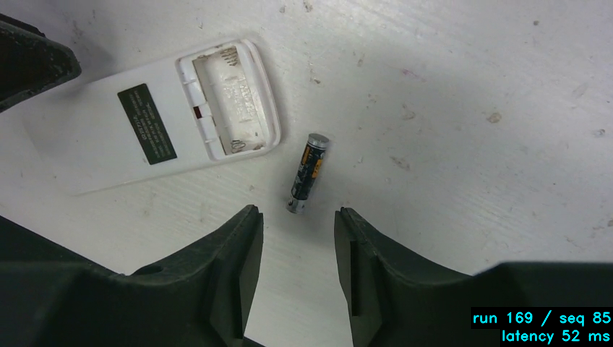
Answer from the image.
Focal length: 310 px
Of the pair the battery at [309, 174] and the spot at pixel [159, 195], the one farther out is the spot at pixel [159, 195].
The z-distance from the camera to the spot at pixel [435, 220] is sixteen centimetres.
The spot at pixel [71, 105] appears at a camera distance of sixteen centimetres.
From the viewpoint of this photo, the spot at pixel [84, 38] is sixteen centimetres away.
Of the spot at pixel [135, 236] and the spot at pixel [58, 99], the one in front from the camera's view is the spot at pixel [58, 99].
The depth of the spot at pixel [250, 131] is sixteen centimetres.
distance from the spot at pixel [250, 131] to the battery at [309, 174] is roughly four centimetres
